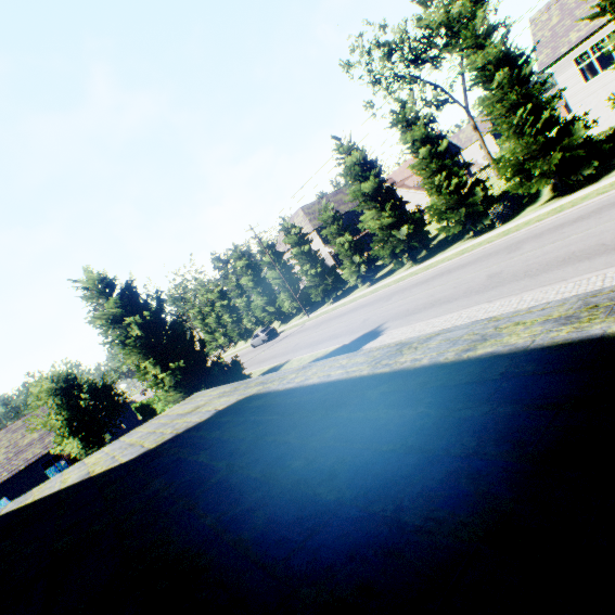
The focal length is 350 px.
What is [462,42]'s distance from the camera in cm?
1968

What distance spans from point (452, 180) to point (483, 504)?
25.2 meters

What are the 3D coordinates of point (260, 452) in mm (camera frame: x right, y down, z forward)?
(-339, 1048, 2483)

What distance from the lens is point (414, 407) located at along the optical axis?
2.10 metres

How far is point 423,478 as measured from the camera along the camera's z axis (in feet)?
4.39

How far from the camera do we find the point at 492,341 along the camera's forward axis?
2.77 m

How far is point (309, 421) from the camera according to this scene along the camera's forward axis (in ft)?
8.99

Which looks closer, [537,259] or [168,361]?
[537,259]

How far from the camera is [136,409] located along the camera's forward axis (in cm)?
4555

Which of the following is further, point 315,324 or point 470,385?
point 315,324

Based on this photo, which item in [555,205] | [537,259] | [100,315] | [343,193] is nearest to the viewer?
[537,259]

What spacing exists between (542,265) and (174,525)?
14.5m

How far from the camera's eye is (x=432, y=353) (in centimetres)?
323

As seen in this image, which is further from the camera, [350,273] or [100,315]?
[350,273]

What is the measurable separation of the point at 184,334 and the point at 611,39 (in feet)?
81.5

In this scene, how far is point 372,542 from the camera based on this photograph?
1.11 m

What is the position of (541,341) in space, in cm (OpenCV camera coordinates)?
(152, 22, 230)

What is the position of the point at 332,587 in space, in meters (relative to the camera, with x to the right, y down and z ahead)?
(0.07, 0.81, 1.00)

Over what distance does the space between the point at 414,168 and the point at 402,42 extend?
17909 mm

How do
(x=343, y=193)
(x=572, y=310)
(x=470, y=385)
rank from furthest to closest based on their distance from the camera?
(x=343, y=193), (x=572, y=310), (x=470, y=385)

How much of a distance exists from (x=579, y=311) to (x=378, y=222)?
87.0 feet

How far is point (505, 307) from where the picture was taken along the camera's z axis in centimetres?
1116

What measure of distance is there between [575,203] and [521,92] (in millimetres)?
6979
